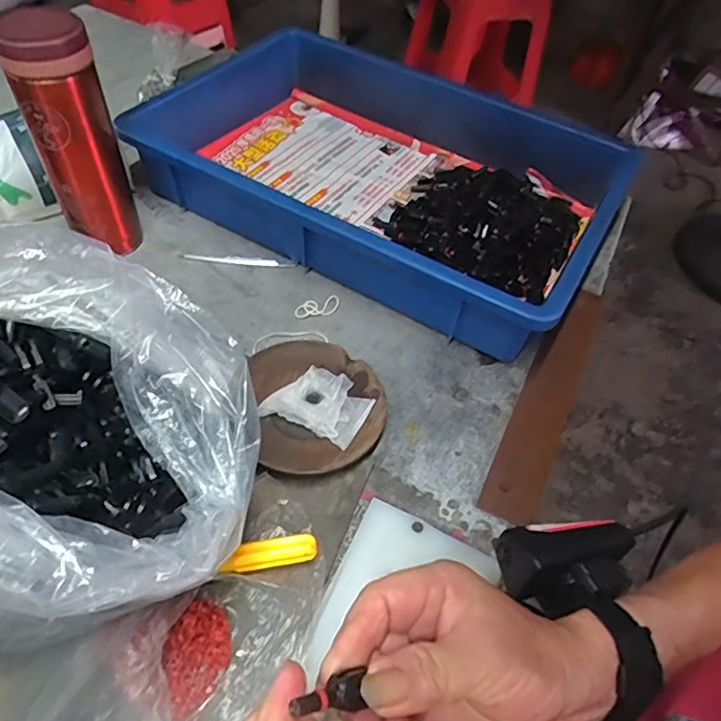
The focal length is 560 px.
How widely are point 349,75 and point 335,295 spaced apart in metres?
0.341

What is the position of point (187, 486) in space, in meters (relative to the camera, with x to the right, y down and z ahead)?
(-0.094, 0.068, 0.303)

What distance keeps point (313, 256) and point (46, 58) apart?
236 mm

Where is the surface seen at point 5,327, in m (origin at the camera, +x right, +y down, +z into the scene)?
(-0.191, -0.018, 0.302)

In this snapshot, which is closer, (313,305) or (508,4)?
(313,305)

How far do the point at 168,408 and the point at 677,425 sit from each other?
49.29 inches

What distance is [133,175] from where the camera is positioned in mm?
565

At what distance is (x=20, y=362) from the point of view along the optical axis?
0.300m

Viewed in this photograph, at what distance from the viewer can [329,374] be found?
43.8 centimetres

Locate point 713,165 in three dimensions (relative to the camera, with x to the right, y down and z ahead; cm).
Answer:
(131.0, -72.3, 207.6)

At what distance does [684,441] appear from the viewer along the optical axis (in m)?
1.233

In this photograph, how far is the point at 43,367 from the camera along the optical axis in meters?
0.307

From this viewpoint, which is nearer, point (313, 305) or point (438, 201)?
point (313, 305)

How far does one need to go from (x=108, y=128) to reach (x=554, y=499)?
1030mm

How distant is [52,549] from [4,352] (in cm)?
12.8

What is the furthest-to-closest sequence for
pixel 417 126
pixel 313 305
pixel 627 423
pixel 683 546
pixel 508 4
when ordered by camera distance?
pixel 508 4, pixel 627 423, pixel 683 546, pixel 417 126, pixel 313 305

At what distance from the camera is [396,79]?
647 mm

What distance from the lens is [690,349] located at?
1.404 metres

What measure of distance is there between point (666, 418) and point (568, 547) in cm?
113.8

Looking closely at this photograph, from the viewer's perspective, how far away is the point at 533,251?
1.748ft

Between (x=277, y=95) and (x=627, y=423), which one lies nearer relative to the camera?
(x=277, y=95)

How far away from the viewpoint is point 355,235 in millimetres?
442

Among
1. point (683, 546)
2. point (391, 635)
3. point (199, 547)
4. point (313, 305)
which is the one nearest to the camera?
point (391, 635)
